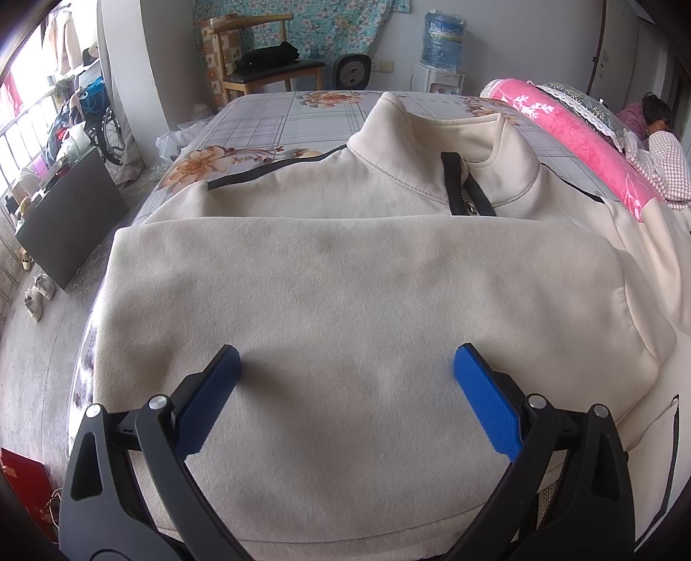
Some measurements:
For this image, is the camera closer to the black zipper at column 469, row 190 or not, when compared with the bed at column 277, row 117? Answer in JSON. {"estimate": true}
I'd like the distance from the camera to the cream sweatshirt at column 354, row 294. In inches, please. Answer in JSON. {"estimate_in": 4.9}
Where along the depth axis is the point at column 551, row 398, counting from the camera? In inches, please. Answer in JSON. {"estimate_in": 3.7}
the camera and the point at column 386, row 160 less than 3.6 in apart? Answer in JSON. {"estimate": false}
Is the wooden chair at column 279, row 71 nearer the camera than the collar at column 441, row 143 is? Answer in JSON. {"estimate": false}
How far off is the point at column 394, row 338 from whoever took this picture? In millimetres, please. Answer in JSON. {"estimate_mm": 117}
